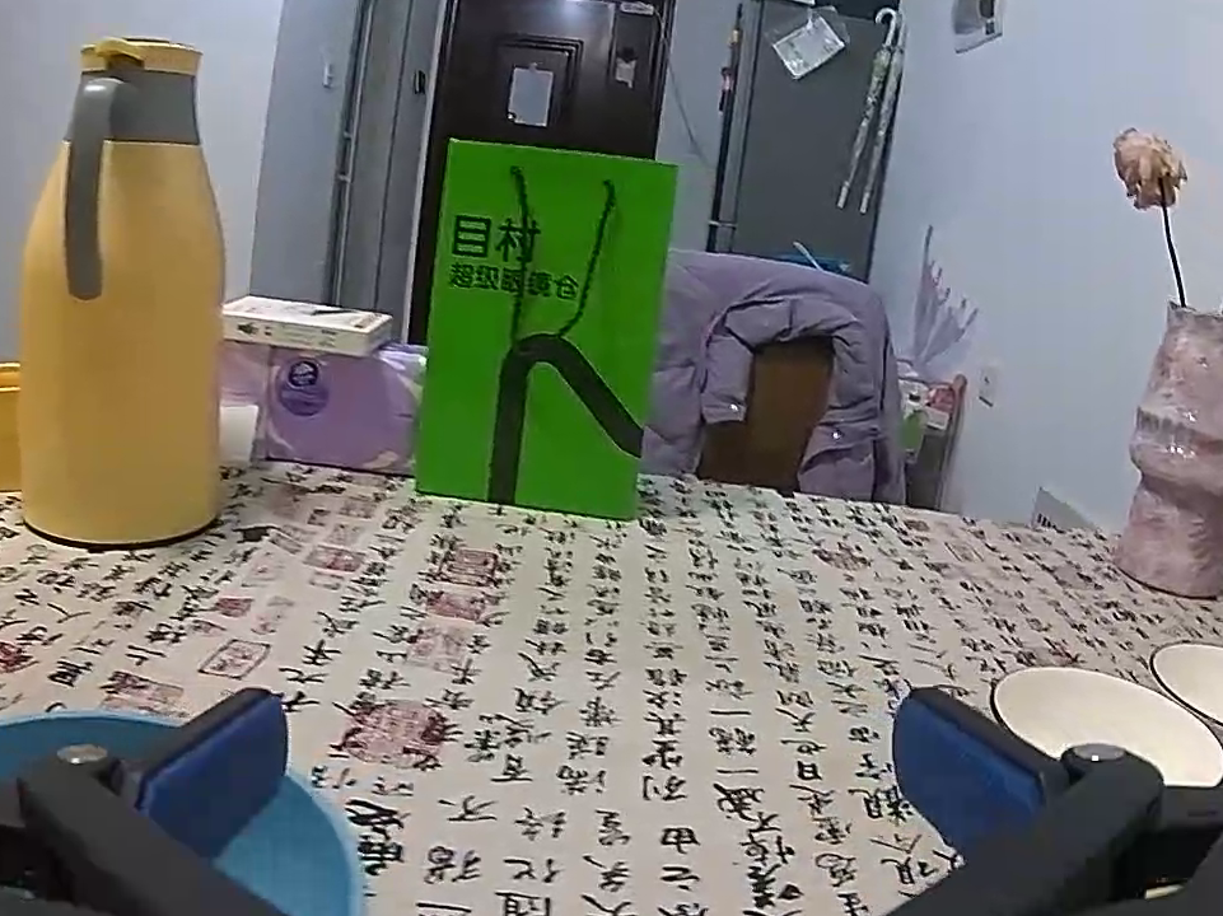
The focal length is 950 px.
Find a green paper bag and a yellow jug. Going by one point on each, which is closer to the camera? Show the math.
Green paper bag: pixel (550, 249), depth ≈ 69.4 cm
Yellow jug: pixel (120, 330), depth ≈ 51.4 cm
Compare the depths: 51.4 < 69.4
Closer: yellow jug
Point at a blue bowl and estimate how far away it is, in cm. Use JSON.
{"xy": [295, 853], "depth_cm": 24.5}
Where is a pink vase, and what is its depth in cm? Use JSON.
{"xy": [1208, 416], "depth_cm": 67.2}
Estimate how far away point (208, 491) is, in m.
0.599
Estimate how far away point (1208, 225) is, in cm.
121.6
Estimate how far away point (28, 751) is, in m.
0.246
